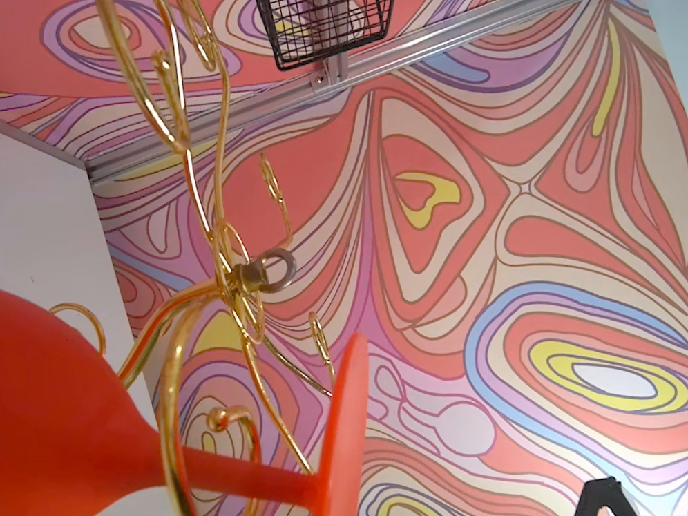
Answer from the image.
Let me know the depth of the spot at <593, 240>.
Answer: Estimated at 30.7 in.
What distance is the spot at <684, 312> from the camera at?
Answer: Roughly 30.2 in.
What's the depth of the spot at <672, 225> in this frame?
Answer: Roughly 30.7 in from the viewpoint.
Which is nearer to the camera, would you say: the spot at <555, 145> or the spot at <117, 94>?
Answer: I'd say the spot at <117, 94>.
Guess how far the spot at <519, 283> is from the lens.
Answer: Its depth is about 30.6 in.
